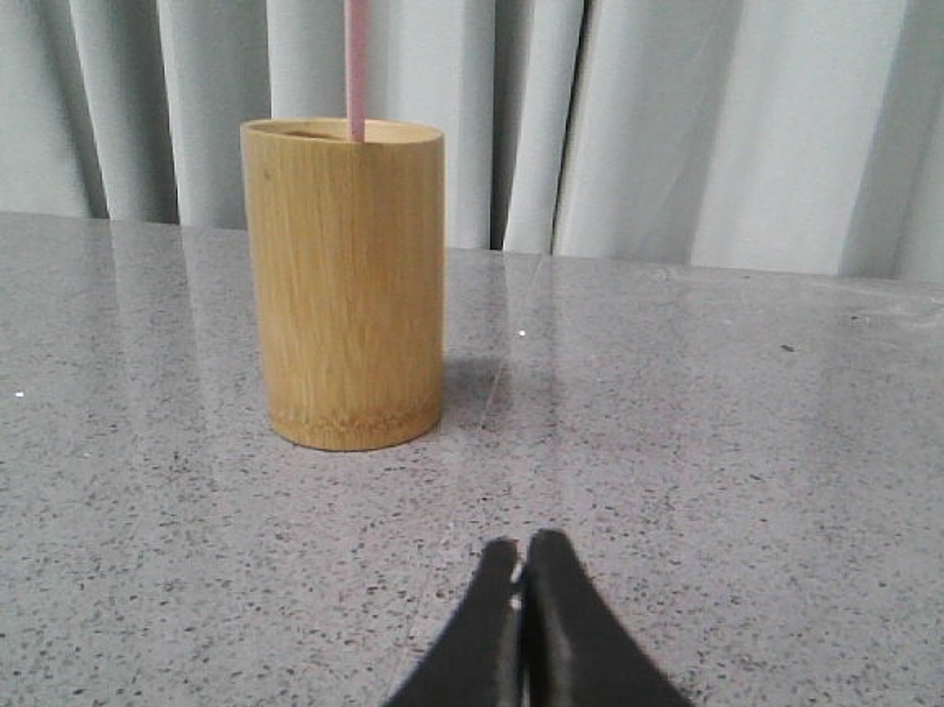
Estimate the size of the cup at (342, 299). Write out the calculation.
True span ≈ 14.9 cm
Endpoints: (342, 119), (342, 449)
Span in pixels = 449 − 119 = 330 px
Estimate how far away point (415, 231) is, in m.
0.32
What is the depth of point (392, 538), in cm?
28.9
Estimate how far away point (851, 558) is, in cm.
29.4
